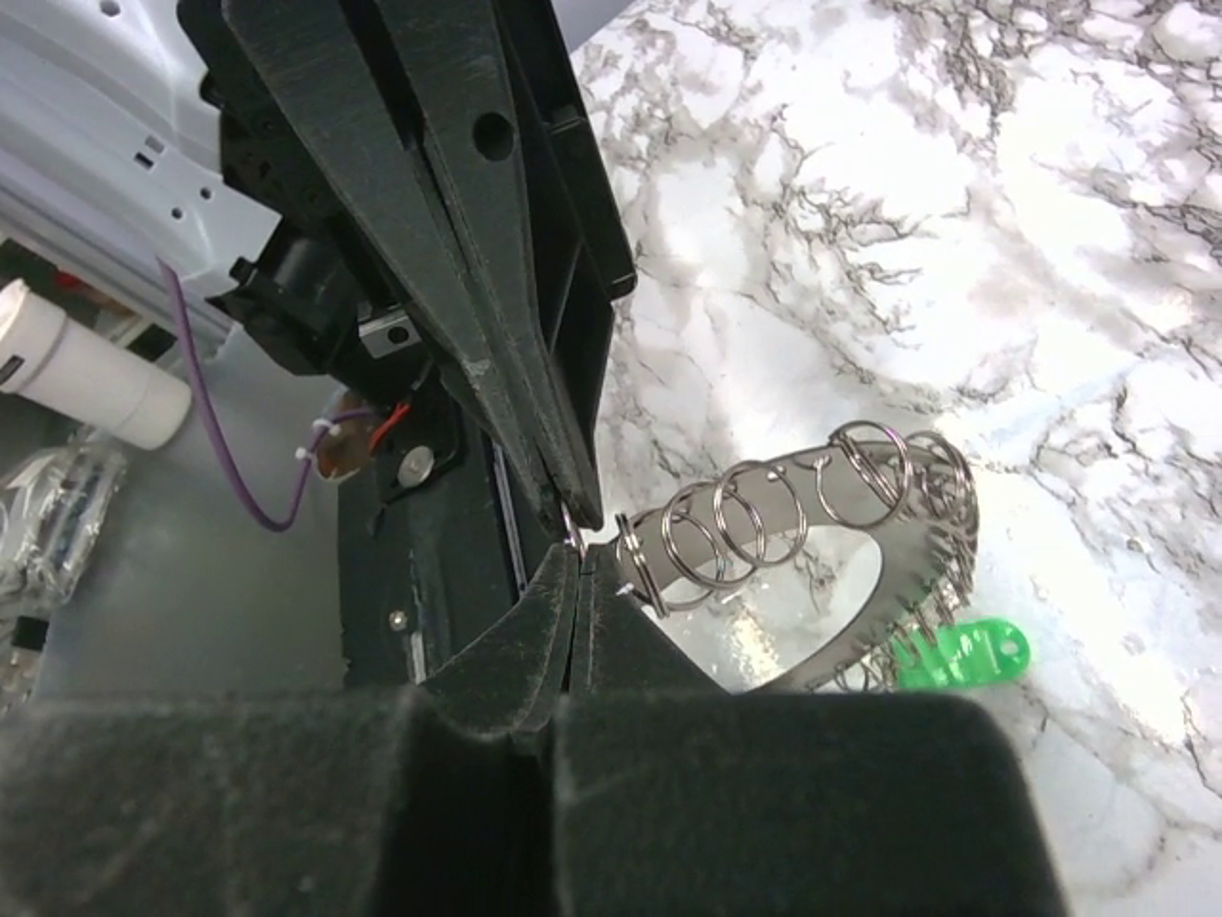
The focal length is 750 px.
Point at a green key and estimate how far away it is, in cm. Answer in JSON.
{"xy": [986, 650], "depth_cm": 25.9}
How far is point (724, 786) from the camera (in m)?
0.031
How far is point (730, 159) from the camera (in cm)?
46.1
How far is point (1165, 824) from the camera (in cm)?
21.8
